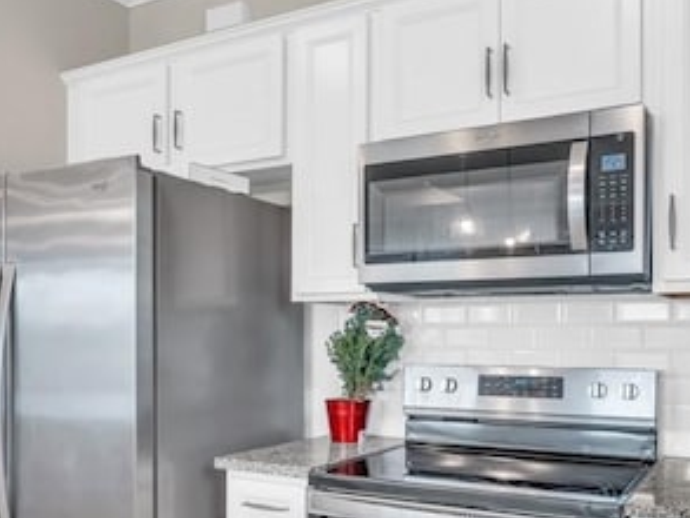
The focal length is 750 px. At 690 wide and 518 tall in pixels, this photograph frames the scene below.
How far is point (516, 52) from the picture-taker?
6.89 ft

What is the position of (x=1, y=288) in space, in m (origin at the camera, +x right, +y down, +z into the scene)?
(-1.01, 0.10, 2.28)

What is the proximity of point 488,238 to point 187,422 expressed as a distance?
1003mm

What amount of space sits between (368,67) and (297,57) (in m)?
0.27

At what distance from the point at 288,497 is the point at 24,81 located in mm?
1940

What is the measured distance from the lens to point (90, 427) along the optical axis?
2.09 metres

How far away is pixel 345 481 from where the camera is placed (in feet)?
6.07

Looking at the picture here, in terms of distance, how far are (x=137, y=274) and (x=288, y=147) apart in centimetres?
70

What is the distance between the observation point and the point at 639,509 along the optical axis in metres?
1.47

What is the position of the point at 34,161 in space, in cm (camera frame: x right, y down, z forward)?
(-118, -36, 299)

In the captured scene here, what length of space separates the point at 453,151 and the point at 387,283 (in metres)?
0.41

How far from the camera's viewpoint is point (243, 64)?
262cm

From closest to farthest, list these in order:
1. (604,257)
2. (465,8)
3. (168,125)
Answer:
(604,257) < (465,8) < (168,125)

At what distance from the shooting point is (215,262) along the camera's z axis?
2.30 meters

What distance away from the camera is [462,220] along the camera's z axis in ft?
6.80

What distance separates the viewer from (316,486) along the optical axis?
190 cm

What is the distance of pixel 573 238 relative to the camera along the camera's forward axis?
6.15ft

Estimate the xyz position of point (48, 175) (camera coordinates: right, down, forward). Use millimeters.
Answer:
(-850, -230, 2256)

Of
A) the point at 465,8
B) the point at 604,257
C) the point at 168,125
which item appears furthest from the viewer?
the point at 168,125

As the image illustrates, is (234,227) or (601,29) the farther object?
(234,227)

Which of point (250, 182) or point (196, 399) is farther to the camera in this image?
point (250, 182)

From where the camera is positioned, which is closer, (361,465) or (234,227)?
(361,465)

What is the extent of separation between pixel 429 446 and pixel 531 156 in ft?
3.13
